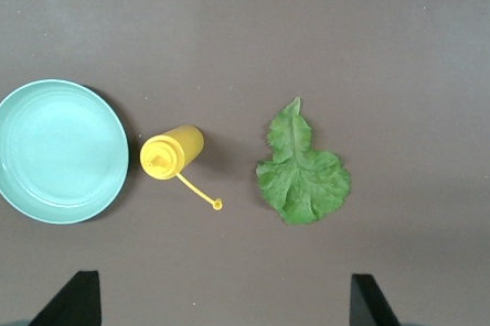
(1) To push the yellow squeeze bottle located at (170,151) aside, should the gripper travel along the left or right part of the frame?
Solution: left
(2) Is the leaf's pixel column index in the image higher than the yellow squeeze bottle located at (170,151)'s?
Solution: yes
